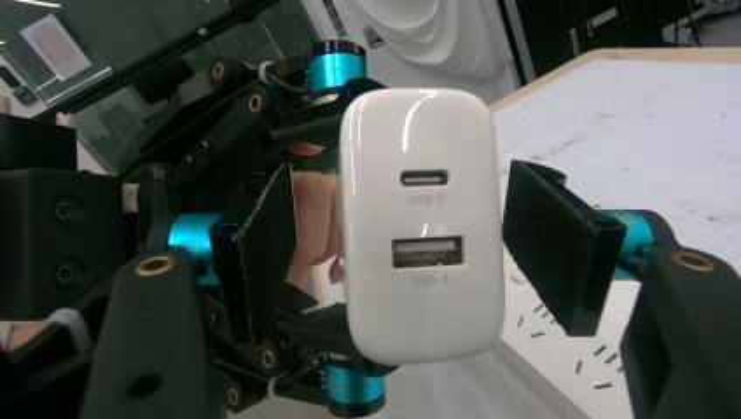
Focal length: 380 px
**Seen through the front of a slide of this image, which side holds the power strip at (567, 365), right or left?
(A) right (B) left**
A

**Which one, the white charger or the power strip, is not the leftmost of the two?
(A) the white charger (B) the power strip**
B

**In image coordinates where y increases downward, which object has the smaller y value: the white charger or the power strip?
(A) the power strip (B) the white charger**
B

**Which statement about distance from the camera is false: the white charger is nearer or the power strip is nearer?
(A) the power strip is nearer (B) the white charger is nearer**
A

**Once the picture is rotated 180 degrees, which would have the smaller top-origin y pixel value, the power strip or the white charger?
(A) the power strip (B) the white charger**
A

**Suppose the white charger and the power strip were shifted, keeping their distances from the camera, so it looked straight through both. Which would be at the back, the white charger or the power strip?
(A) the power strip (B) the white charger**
A

